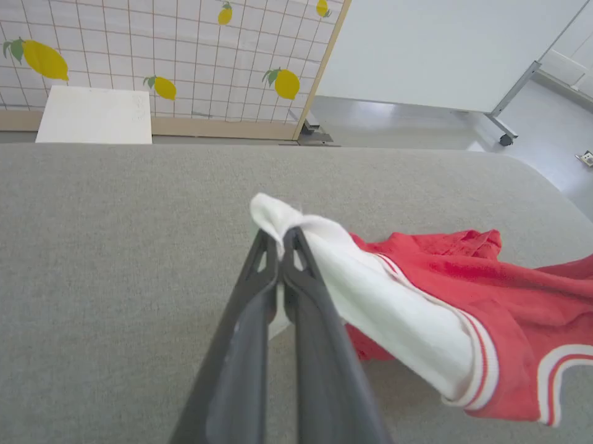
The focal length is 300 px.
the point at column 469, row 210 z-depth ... 0.457m.
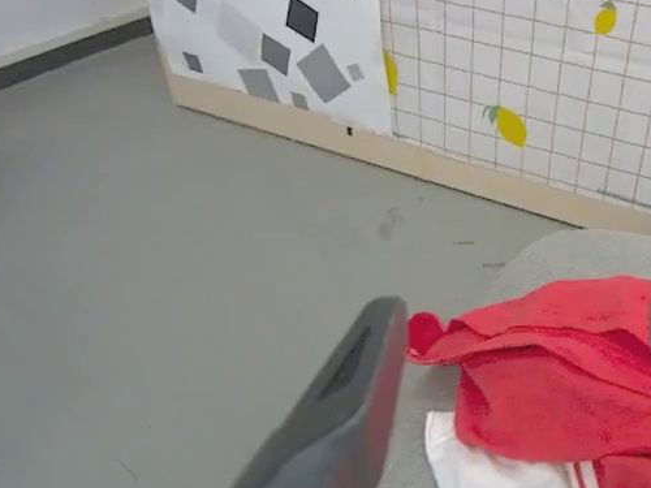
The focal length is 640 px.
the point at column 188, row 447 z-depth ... 0.833m.
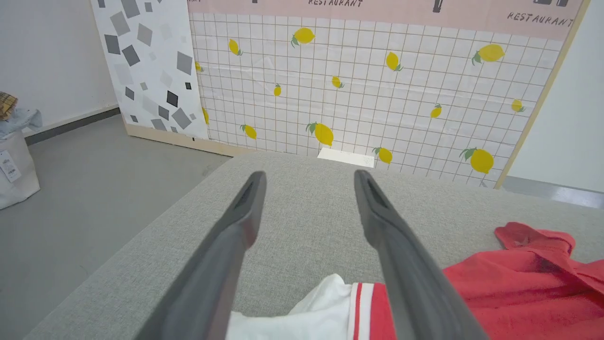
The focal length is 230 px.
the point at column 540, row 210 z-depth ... 0.343m.
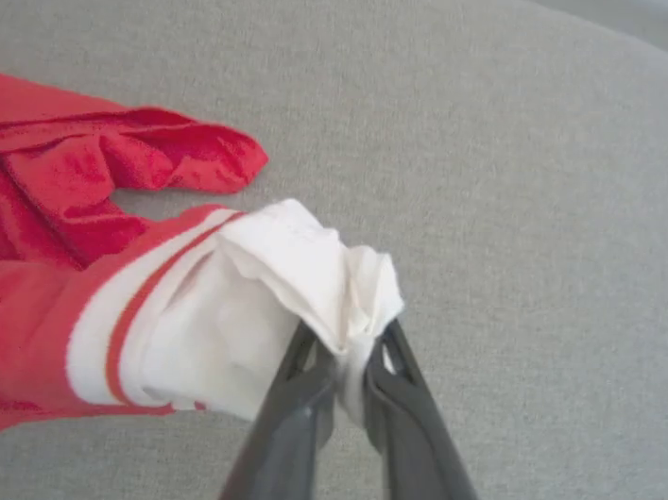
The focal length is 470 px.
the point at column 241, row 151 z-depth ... 0.252m.
